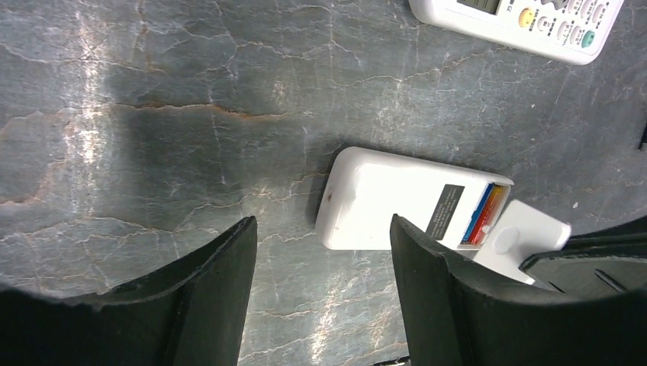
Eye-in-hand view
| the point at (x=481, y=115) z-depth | 0.198 metres |
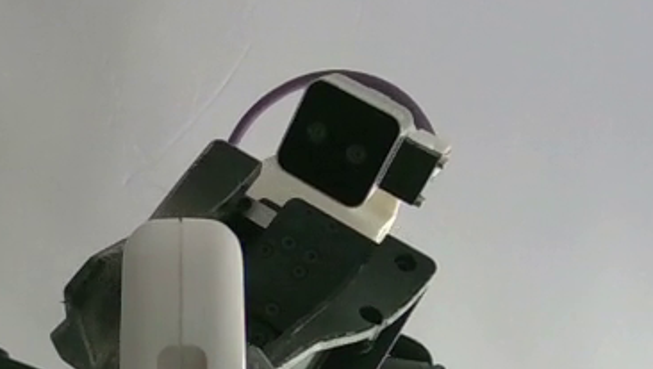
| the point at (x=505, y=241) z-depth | 0.902 metres |
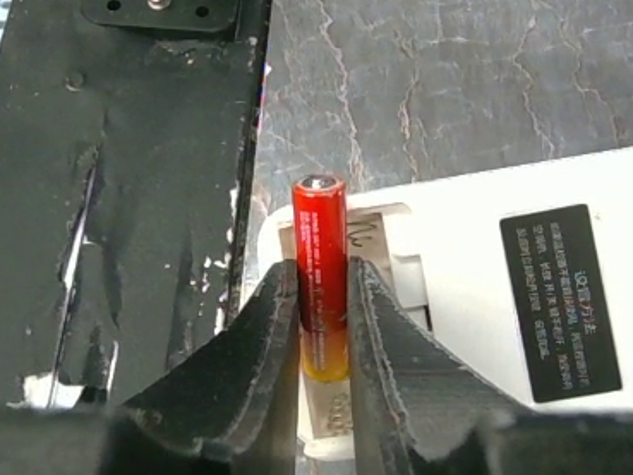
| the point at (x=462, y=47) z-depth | 0.338 metres |
